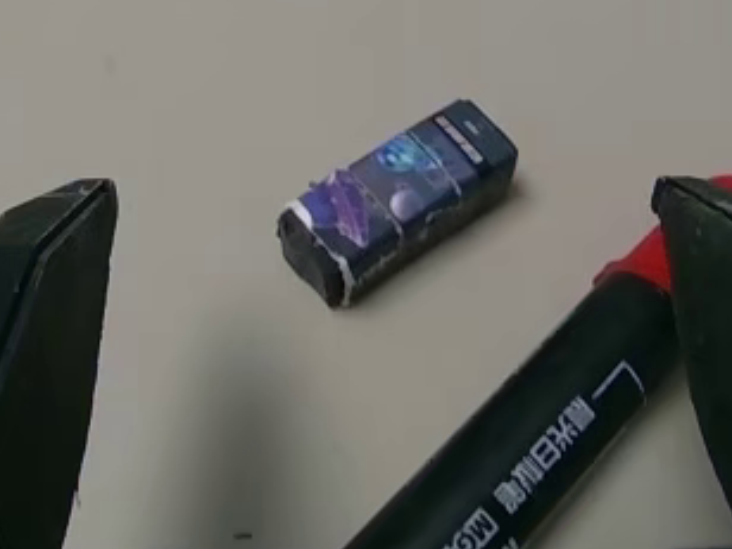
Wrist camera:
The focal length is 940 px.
(1) Before I do anything, I need to know how wide the small dark eraser seen at [405, 196] is.
Solution: 2.0 cm
(2) Say which is more distant from the camera: the red-capped black marker seen at [488, 490] or the small dark eraser seen at [405, 196].
a. the red-capped black marker
b. the small dark eraser
Solution: b. the small dark eraser
